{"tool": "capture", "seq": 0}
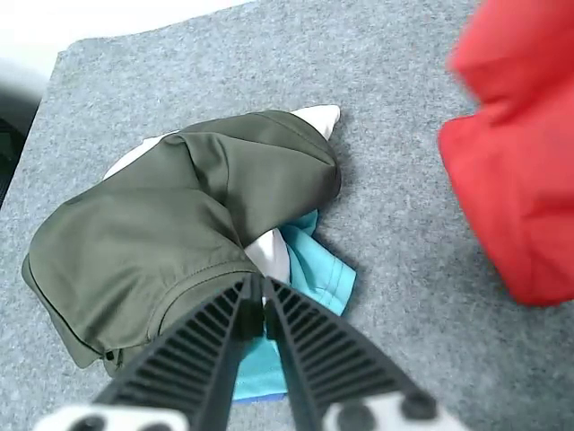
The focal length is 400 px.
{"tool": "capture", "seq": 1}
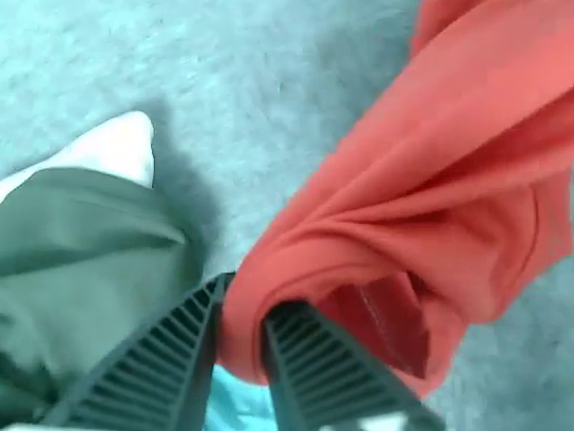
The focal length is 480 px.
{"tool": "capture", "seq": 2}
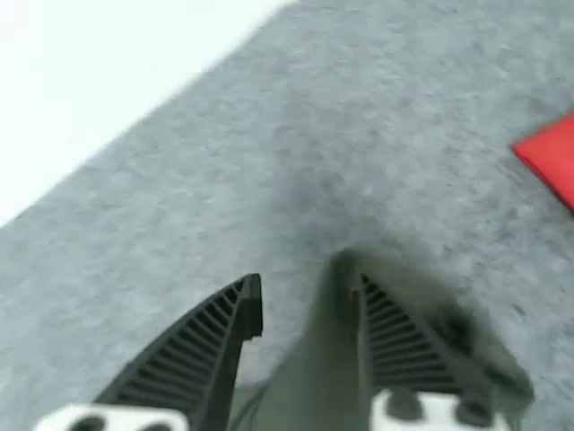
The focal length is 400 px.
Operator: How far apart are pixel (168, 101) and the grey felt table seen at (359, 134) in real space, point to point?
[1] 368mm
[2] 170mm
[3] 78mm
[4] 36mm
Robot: [2]
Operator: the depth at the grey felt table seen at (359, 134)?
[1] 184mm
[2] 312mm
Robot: [2]
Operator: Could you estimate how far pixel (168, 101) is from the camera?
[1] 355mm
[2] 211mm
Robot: [1]
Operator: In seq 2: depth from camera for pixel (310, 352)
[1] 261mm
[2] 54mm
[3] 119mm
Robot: [1]
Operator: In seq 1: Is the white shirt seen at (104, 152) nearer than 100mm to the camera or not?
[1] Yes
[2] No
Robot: [2]
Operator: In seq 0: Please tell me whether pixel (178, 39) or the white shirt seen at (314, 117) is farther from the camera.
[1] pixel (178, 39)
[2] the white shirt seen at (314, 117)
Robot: [1]
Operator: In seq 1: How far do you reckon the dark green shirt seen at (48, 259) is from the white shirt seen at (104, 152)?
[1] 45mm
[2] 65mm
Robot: [2]
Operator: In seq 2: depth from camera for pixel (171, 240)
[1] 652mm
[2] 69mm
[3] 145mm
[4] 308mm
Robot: [4]
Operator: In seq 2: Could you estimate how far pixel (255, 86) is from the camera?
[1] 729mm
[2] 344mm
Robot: [2]
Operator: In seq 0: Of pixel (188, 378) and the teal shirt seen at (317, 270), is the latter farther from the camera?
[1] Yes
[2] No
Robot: [1]
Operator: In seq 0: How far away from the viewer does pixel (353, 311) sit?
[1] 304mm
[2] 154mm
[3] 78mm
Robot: [1]
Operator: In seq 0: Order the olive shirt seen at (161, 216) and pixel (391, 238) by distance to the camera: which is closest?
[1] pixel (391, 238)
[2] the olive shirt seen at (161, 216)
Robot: [2]
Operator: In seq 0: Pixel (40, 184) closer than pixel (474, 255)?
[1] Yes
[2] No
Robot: [2]
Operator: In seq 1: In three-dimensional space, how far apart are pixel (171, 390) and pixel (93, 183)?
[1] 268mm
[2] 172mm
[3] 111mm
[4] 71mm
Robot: [2]
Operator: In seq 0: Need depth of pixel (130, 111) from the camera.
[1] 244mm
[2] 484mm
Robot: [2]
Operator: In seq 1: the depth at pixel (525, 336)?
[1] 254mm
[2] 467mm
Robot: [1]
